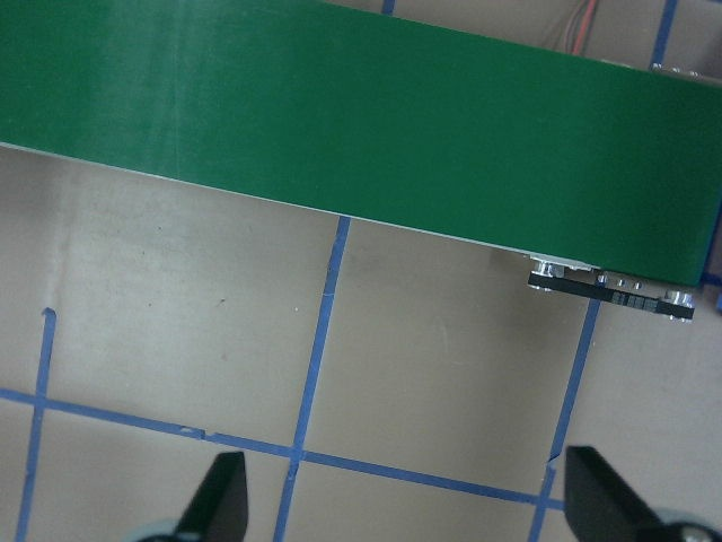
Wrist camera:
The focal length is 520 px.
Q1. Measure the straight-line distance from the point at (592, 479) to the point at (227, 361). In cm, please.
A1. About 40.6 cm apart.

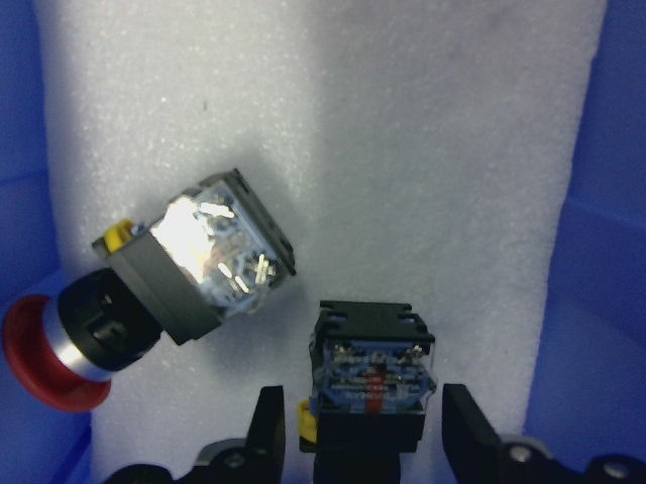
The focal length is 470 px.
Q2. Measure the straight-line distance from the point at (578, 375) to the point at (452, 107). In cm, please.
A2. About 9.5 cm apart.

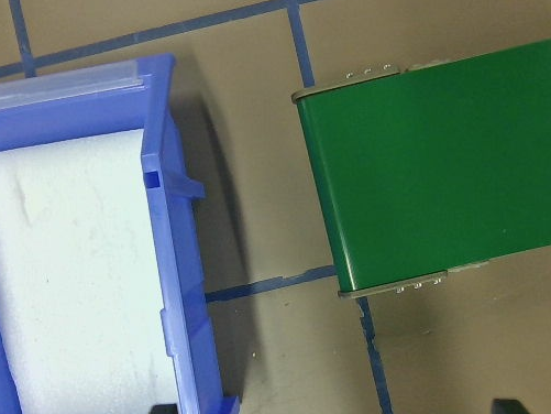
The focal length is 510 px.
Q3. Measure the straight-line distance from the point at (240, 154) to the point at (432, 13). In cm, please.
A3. About 20.8 cm apart.

